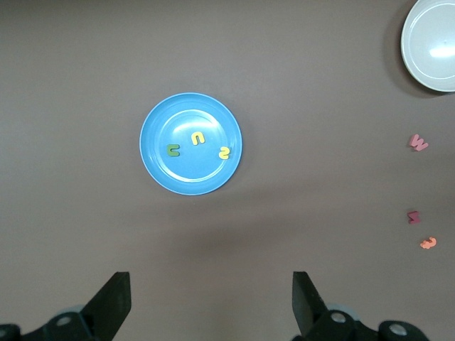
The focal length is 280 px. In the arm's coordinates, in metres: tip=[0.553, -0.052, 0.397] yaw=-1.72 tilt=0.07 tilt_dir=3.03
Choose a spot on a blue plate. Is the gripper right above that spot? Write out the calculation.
Blue plate: at (190, 140)
Where the gripper would land: (224, 174)
Gap right in the picture ~ -0.066 m
Gap up in the picture ~ 0.069 m
Picture right, in the arm's axes = (cos(yaw), sin(yaw)) = (cos(-1.72), sin(-1.72)) = (-0.149, -0.989)
Picture up, in the arm's axes = (-sin(yaw), cos(yaw)) = (0.989, -0.149)
Move = gap right * picture right + gap up * picture up = -0.066 * (-0.149, -0.989) + 0.069 * (0.989, -0.149) = (0.078, 0.055) m
New position = tip + move = (0.553, -0.052) + (0.078, 0.055) = (0.631, 0.003) m
Distance to move = sqrt(0.078**2 + 0.055**2) = 0.095 m
Lined up (within 0.02 m)? 0.095 >= 0.02, so no
